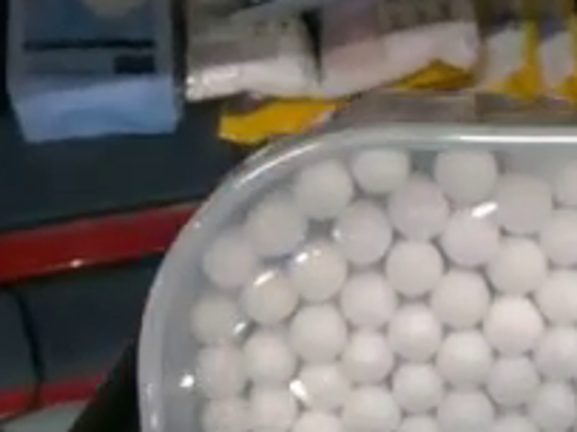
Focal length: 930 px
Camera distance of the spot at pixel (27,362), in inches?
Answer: 44.5 inches
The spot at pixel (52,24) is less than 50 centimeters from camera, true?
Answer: nope
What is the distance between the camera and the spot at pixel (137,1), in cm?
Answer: 74.9 centimeters
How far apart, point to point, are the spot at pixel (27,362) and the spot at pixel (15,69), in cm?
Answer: 49.3 centimeters
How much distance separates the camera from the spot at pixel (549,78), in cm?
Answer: 68.6 centimeters
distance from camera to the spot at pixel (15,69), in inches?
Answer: 29.0 inches
